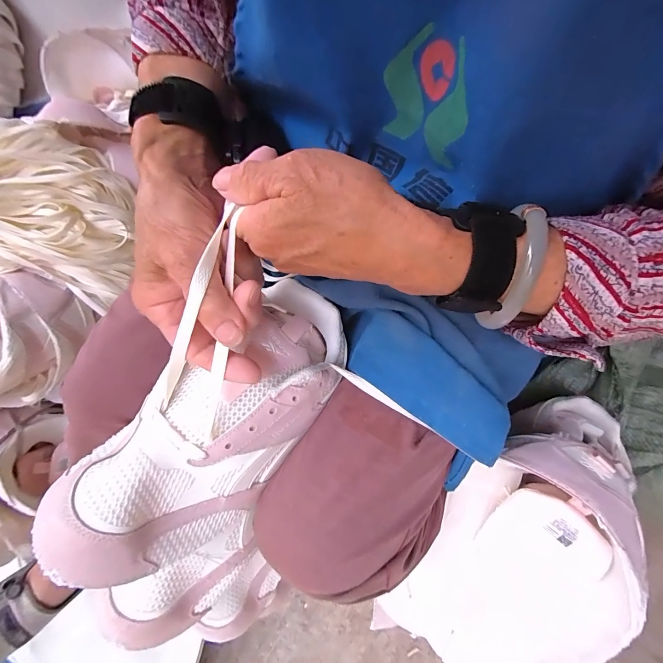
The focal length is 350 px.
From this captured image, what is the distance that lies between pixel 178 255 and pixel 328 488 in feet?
0.558

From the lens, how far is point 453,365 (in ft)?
0.807

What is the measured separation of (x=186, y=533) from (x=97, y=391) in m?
0.131

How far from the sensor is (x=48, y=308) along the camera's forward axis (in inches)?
18.44

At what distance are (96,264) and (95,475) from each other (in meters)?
0.348

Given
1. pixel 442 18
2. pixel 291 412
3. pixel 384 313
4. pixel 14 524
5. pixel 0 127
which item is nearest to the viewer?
pixel 442 18

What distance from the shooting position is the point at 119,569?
0.707 feet

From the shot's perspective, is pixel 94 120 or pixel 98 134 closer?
pixel 94 120

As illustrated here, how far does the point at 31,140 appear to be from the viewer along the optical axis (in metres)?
0.451

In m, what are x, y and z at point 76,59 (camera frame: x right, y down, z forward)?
(-0.336, -0.361, 0.495)

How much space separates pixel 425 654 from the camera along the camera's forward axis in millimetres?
529

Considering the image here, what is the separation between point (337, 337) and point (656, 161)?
21.9cm

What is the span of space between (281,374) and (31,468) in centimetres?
55.4

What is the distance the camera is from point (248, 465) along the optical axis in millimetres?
247

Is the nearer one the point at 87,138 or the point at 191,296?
the point at 191,296

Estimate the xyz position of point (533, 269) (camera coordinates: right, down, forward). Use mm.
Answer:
(93, -29, 155)

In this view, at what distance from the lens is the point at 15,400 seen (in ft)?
1.627

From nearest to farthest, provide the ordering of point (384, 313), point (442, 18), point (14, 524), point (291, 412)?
point (442, 18) → point (291, 412) → point (384, 313) → point (14, 524)

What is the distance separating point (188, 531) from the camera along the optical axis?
245 millimetres

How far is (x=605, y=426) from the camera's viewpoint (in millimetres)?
394

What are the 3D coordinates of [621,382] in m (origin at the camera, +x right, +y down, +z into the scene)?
(0.386, 0.068, 0.437)

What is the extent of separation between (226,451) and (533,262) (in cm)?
21.2

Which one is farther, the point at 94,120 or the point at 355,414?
the point at 94,120
